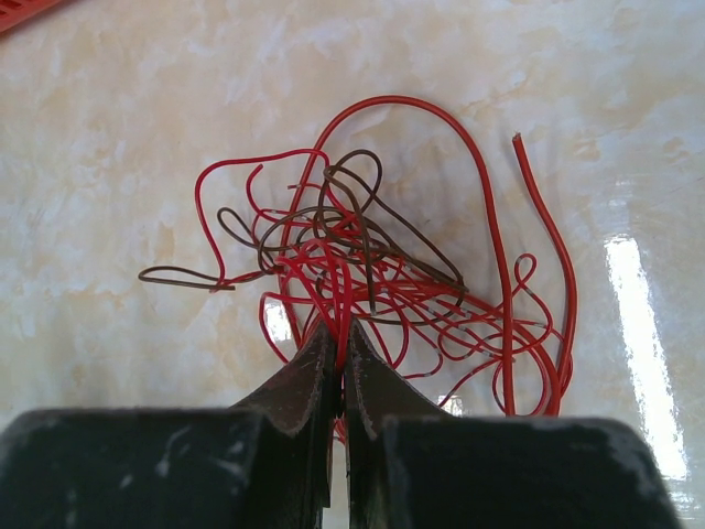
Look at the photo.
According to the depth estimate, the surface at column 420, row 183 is 19.1 centimeters from the camera.
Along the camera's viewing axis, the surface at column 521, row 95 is 17.5 centimeters out.
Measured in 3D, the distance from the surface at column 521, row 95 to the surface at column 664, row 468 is 15.4 centimeters.
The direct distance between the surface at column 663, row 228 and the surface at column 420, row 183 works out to 9.4 centimeters.
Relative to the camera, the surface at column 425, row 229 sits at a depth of 19.1 centimeters.
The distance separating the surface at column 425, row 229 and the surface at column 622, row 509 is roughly 16.6 centimeters.
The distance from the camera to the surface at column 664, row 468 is 16.0 centimeters.
